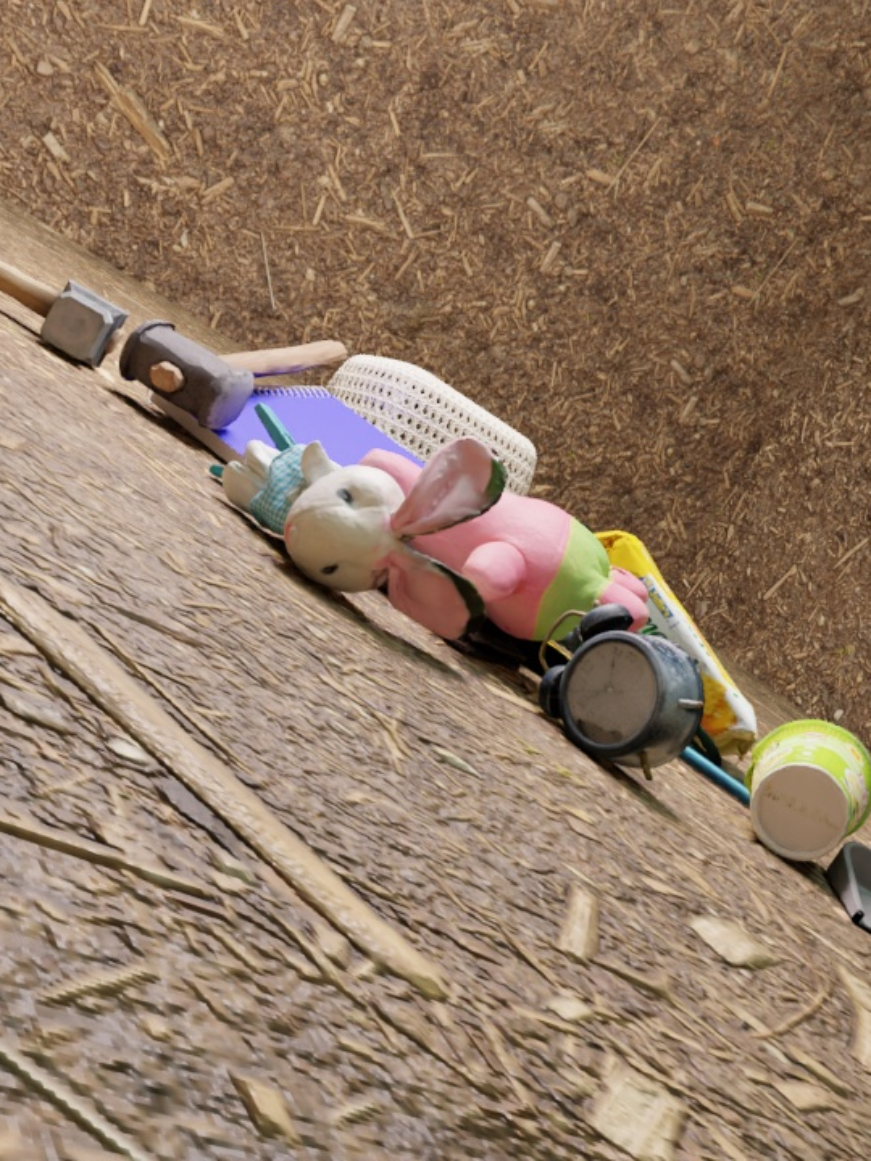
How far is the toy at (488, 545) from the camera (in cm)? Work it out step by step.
Edges: (388, 591), (646, 591)
Real size ~ 18.6 cm
Size in the image = 646 - 388 = 258 px
Focal length ~ 1480 px
Depth = focal length * real size / size in the image = 1480 * 18.6 / 258 = 106.7 cm
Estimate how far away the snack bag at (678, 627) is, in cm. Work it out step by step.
Edges: (621, 530), (746, 753)
Real size ~ 23.4 cm
Size in the image = sqrt((746 - 621)**2 + (753 - 530)**2) = 256 px
Depth = focal length * real size / size in the image = 1480 * 23.4 / 256 = 135.3 cm
